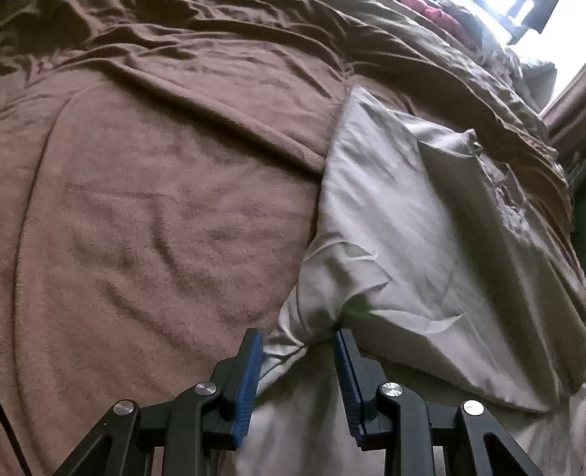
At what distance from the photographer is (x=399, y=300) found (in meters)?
0.137

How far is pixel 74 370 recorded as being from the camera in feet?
0.272

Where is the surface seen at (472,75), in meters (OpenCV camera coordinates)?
(0.528, -0.504, 0.596)

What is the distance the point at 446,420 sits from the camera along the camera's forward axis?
5.8cm

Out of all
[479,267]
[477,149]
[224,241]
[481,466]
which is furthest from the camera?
[477,149]

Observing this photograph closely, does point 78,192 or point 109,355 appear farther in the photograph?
point 78,192

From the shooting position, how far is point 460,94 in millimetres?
447

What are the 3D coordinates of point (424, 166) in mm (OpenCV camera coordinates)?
(136, -77, 261)

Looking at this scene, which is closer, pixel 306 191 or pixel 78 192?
pixel 78 192

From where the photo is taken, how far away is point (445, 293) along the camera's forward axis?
16.6 centimetres

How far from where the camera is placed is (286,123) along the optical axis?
0.242 m

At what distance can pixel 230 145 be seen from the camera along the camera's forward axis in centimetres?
19.8

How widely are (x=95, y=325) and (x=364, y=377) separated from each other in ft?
0.381

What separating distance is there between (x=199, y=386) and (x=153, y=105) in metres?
0.223

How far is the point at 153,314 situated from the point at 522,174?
0.743 m

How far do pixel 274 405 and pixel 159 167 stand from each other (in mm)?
156

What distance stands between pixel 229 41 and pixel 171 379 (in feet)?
1.372

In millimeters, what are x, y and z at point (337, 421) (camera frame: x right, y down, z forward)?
(20, 83, 105)

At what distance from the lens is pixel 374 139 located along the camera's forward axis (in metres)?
0.242

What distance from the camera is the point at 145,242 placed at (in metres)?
0.132

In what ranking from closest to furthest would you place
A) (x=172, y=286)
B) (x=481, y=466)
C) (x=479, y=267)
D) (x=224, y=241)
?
(x=481, y=466)
(x=172, y=286)
(x=224, y=241)
(x=479, y=267)

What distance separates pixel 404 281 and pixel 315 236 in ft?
0.204

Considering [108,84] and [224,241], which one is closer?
[224,241]
